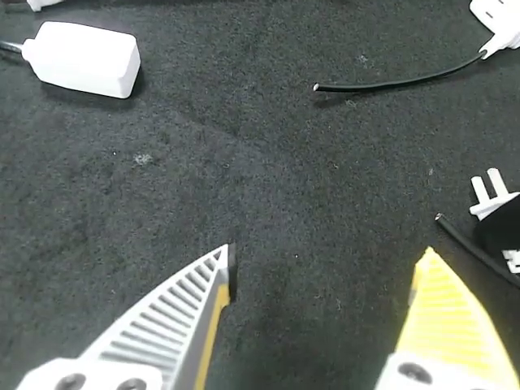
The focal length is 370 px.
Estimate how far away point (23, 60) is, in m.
0.201
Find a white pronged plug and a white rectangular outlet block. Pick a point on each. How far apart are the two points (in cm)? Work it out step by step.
White pronged plug: pixel (492, 205), depth ≈ 19.3 cm
White rectangular outlet block: pixel (82, 59), depth ≈ 18.4 cm
Difference across the image ≈ 22.2 cm
Depth difference = 19.3 − 18.4 = 0.9 cm
Straight-line distance = √(difference across the image² + depth difference²) = √(22.2² + 0.9²) = 22.2 cm
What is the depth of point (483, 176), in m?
0.211
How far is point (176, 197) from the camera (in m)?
0.179
